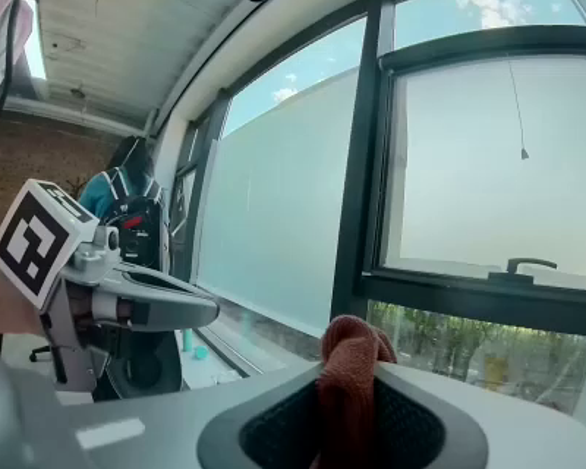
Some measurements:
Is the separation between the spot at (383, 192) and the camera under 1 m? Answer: yes
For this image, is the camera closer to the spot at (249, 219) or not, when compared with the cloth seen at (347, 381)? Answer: no
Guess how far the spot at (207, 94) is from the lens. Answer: 2.222 m
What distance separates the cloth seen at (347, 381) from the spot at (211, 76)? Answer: 2.586 m
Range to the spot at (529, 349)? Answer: 0.333 m
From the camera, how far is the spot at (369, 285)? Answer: 0.656 m
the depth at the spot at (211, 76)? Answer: 1.949 m
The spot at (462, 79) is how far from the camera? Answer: 0.551 m
